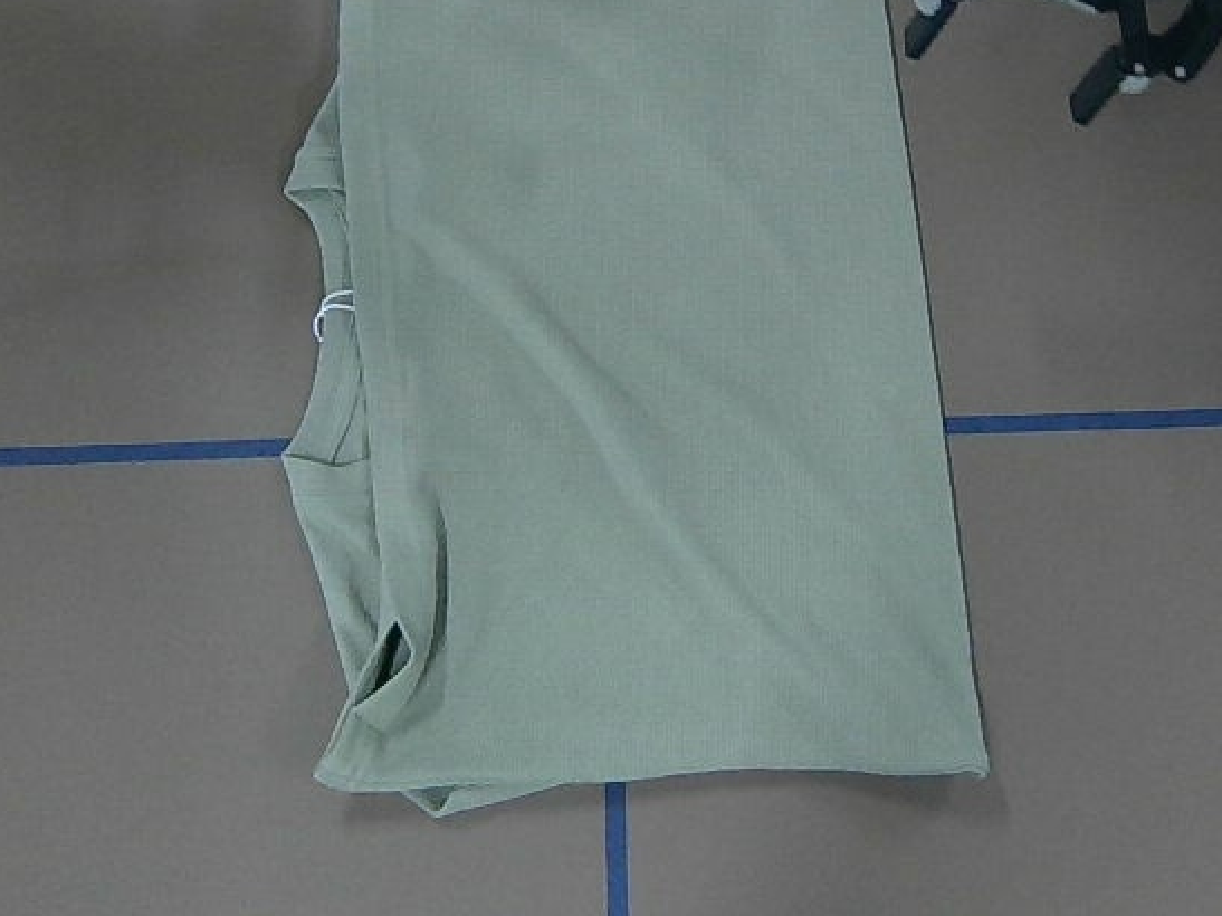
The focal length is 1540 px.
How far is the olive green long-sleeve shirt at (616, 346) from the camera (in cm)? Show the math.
Real span ≈ 35.0 cm
Edge pixels: (298, 370), (933, 323)
Span in the image = sqrt((933 - 298)^2 + (370 - 323)^2) = 637 px
Depth = focal length * real span / span in the image = 1540 * 35.0 / 637 = 84.6 cm
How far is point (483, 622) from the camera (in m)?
0.78
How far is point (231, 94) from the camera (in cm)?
91.2
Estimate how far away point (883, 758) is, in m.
0.75
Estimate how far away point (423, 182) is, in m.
0.88
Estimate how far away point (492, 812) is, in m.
0.75
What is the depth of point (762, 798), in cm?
75.8
